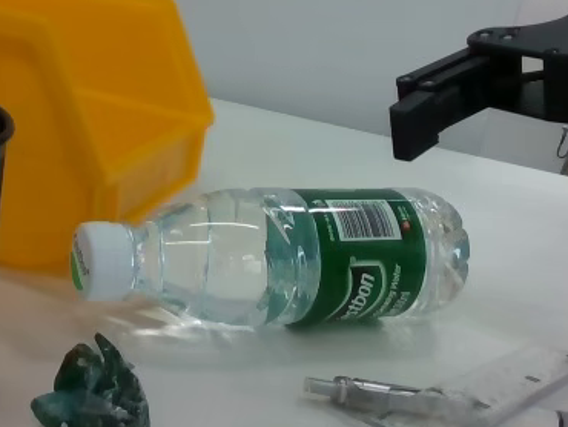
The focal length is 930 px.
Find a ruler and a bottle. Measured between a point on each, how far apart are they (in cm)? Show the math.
Ruler: pixel (510, 384), depth: about 37.6 cm
Bottle: pixel (240, 255), depth: about 38.2 cm
Gap in the image plane: about 11.8 cm
Depth gap = 38.2 - 37.6 = 0.6 cm
Total distance = sqrt(gap in the image plane^2 + depth gap^2) = sqrt(11.8^2 + 0.6^2) = 11.8 cm
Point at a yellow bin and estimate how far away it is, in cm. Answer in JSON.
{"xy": [86, 59], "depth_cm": 52.7}
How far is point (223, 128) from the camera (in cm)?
73.0
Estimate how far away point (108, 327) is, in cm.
39.3
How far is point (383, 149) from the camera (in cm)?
73.4
